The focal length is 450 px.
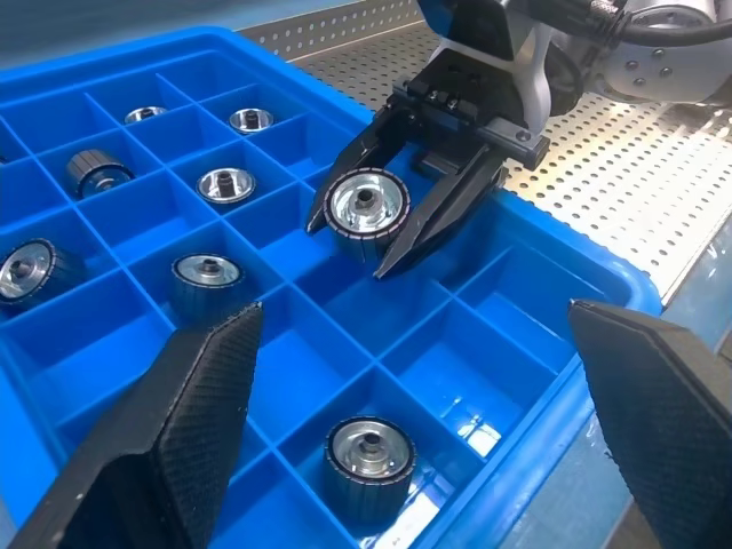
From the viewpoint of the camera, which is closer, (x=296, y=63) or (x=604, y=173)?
(x=604, y=173)

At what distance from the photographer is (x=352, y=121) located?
282mm

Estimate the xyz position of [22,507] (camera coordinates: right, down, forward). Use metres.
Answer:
(-0.095, 0.063, 0.124)

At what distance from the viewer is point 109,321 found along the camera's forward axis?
0.220 m

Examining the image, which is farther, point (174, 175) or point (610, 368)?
point (174, 175)

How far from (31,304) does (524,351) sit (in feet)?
0.757

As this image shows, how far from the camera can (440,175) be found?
216mm

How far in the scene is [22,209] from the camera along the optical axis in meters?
0.257

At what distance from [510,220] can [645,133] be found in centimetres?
33.5

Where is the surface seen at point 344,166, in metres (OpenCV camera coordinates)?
(-0.009, -0.057, 0.222)

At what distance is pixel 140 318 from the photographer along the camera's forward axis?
231 mm

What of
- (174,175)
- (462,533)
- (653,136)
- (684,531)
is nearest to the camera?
(684,531)

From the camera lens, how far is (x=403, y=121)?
0.732 feet

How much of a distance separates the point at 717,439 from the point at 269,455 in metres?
0.139

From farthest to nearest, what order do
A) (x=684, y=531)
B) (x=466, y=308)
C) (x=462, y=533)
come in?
(x=466, y=308), (x=462, y=533), (x=684, y=531)

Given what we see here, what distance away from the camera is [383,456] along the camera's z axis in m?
0.177

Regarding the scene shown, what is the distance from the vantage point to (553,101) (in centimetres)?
23.7

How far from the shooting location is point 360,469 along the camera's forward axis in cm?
17.2

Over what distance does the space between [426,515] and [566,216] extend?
248mm

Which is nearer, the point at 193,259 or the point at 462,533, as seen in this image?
the point at 462,533

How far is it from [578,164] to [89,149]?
383 mm

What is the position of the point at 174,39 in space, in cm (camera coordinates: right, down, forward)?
(-13.7, -17.6, 32.2)

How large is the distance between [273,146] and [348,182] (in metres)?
0.116
